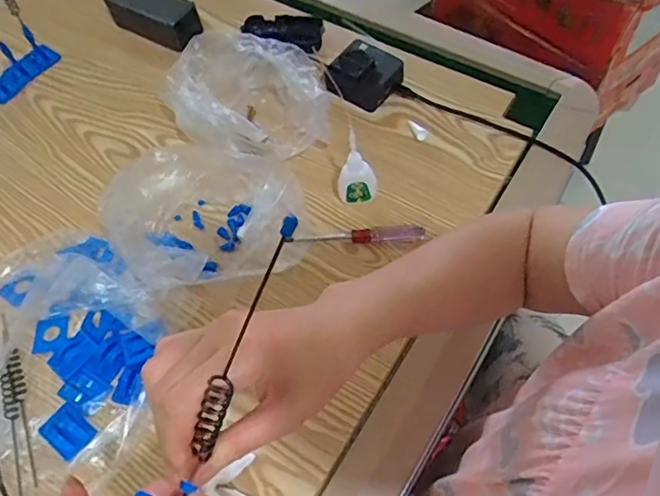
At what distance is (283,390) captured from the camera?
29.0 centimetres

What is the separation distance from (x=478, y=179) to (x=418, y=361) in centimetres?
23.5

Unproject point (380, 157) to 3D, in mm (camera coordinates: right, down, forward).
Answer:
(61, -108, 673)

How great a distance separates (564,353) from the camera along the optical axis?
424 millimetres

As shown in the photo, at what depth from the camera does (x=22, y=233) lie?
66.8cm

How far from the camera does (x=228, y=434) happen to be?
28.8 centimetres

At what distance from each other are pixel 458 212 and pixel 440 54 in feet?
0.832

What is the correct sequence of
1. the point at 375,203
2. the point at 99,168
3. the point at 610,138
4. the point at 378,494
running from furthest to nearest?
the point at 610,138
the point at 99,168
the point at 375,203
the point at 378,494

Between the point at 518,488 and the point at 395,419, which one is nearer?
the point at 518,488

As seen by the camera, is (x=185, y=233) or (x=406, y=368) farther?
(x=185, y=233)

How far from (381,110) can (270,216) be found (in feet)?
0.699

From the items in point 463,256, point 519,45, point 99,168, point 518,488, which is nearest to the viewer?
point 518,488

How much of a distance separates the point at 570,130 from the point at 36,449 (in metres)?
0.717

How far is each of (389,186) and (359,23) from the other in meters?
0.313

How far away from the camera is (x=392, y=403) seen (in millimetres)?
542

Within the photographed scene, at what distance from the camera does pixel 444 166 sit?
2.185 feet

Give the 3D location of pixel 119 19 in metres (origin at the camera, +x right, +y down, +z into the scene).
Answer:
(-0.298, -0.325, 0.814)

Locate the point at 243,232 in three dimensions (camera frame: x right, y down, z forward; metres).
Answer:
(-0.092, -0.017, 0.613)

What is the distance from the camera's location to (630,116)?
1.322 m

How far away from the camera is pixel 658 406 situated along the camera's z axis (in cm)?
28.3

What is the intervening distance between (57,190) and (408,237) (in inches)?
16.64

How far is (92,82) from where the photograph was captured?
78.2cm

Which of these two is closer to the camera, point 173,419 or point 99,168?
point 173,419
